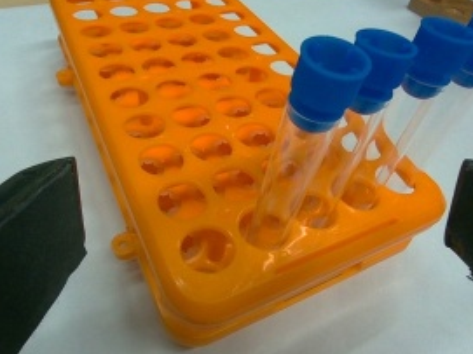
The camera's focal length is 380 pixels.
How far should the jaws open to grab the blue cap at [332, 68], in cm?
1.4 centimeters
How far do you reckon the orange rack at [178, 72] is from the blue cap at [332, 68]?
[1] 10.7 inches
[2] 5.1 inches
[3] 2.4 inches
[2]
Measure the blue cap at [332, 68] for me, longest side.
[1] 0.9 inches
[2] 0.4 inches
[1]
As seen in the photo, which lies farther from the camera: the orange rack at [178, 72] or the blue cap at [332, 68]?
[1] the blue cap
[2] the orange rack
[2]
